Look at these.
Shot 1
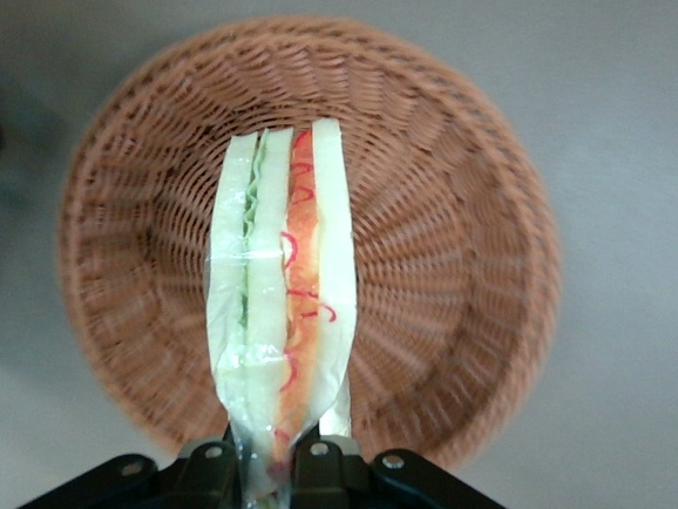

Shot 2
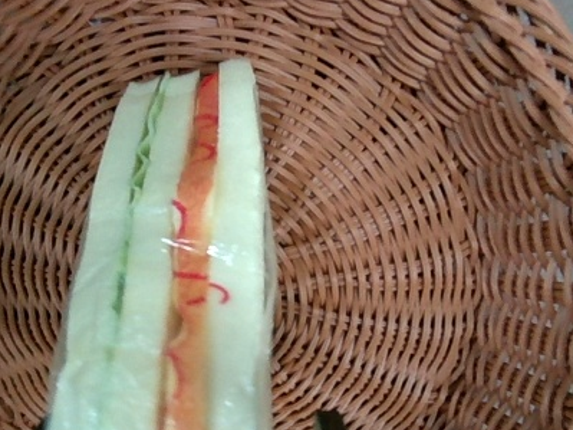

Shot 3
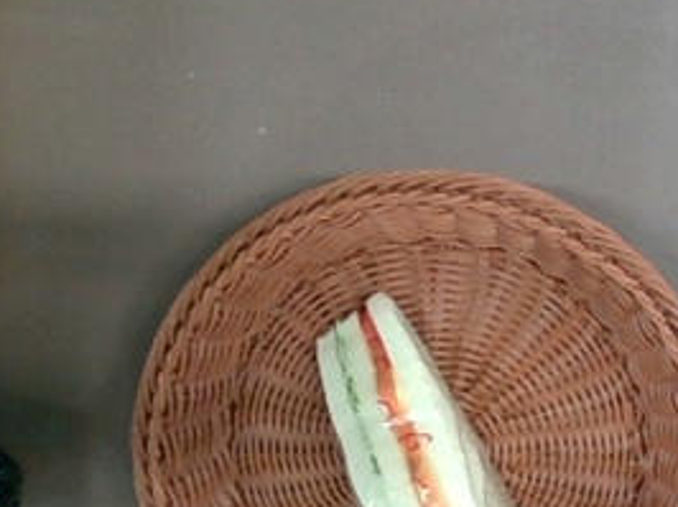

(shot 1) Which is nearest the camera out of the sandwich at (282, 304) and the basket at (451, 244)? Pretty sure it's the sandwich.
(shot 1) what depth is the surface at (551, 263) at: That's 9.3 inches.
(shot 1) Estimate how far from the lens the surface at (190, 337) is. That's 12.7 inches.
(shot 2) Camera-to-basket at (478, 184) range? It's roughly 8.2 inches from the lens.
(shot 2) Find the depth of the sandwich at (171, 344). Maybe 5.2 inches.
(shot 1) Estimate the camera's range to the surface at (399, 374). Close to 12.3 inches.
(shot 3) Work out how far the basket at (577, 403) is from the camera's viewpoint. Depth: 19.6 inches.
